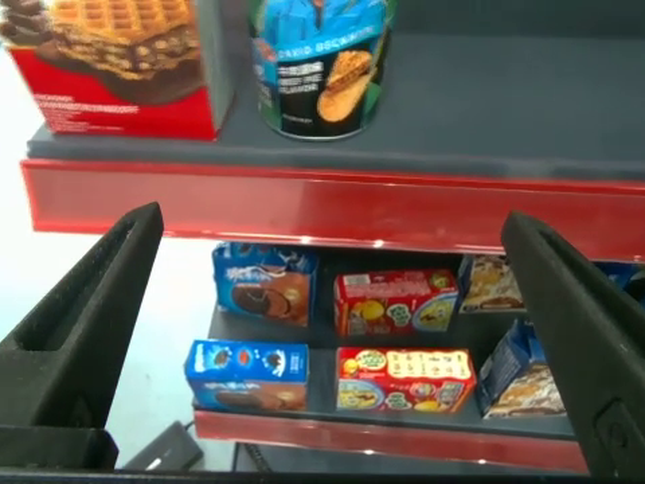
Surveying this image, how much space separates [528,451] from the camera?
51.3 centimetres

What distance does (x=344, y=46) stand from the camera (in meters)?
0.192

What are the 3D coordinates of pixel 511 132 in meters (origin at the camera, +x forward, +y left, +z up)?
(0.233, -0.097, 0.056)

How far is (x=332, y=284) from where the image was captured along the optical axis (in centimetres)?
58.1

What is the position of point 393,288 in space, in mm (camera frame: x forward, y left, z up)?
(532, -83, -56)

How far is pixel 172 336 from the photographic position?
114.7cm

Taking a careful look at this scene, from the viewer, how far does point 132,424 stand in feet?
3.237

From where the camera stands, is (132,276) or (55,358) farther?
(132,276)

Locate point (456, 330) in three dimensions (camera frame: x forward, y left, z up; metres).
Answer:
(0.582, -0.173, -0.115)

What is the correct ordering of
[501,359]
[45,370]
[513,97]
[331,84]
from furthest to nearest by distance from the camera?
1. [501,359]
2. [513,97]
3. [331,84]
4. [45,370]

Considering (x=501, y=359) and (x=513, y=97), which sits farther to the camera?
(x=501, y=359)

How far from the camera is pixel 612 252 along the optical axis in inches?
9.09

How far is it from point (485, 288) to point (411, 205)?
0.390m

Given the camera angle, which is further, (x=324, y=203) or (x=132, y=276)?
(x=324, y=203)

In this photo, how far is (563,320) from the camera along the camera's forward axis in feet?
0.328

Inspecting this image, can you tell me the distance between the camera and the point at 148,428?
3.212 feet

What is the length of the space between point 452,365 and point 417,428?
91 millimetres

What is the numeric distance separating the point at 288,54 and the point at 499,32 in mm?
184

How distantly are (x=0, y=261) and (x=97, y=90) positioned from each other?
1.425 metres

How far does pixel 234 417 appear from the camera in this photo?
1.644 ft

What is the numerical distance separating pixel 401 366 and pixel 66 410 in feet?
1.403

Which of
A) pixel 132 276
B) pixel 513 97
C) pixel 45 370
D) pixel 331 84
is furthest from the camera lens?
pixel 513 97

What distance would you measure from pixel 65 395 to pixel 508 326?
59.5 centimetres
